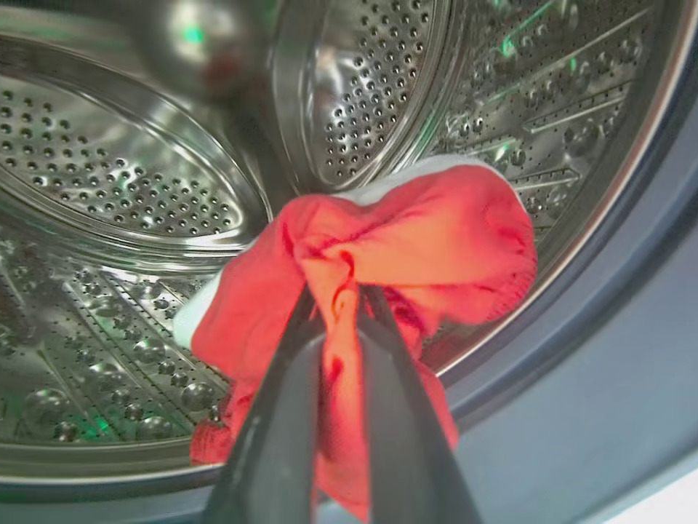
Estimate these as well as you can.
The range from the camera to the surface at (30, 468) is 14.8cm.
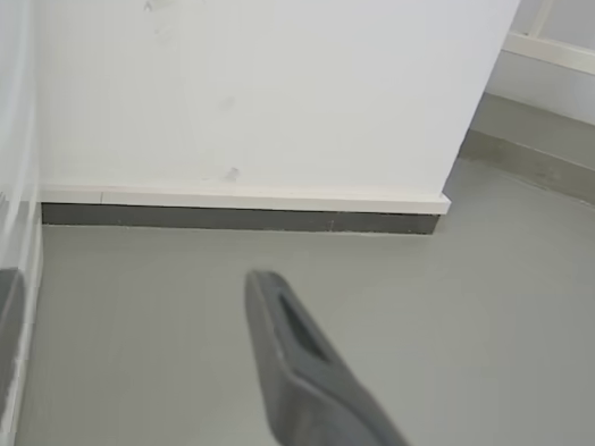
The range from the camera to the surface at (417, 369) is 80.8cm.
